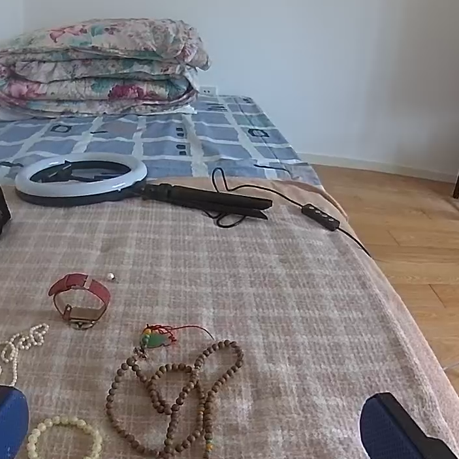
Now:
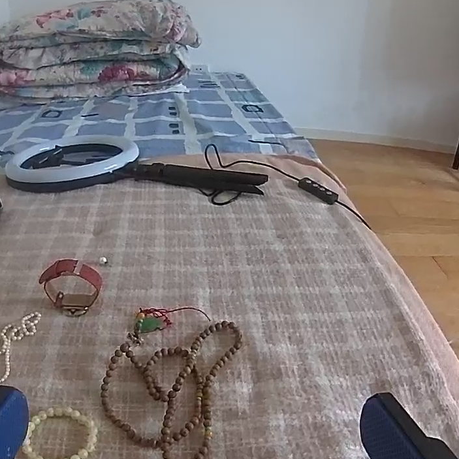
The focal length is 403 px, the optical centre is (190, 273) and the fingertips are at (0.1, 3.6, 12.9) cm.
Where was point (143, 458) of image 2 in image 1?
out of view
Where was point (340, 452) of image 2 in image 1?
out of view
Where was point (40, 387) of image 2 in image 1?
[47, 396]
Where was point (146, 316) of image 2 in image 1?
[152, 333]
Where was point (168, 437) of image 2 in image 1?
[171, 449]
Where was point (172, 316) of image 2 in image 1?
[176, 334]
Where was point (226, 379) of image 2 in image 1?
[227, 396]
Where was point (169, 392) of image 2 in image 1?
[172, 405]
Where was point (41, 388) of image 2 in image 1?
[48, 397]
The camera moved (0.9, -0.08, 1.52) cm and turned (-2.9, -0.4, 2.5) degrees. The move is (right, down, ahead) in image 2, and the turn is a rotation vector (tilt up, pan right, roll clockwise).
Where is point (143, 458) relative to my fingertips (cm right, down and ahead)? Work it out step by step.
Same point in image 1: out of view, so can't triangulate
Depth: about 27.8 cm
Right of the camera: about -3.5 cm
Down from the camera: about 13.8 cm
Offset = (right, down, depth) - fingertips = (-3.5, 13.8, 27.8) - (0.1, 3.6, 12.9) = (-3.6, 10.2, 14.9) cm
Between the fingers? no
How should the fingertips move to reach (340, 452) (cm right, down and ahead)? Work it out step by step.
Same point in image 1: out of view, so can't triangulate
Depth: about 27.0 cm
Right of the camera: about 11.4 cm
Down from the camera: about 13.7 cm
Offset = (right, down, depth) - fingertips = (11.4, 13.7, 27.0) - (0.1, 3.6, 12.9) = (11.3, 10.1, 14.1) cm
Between the fingers? no
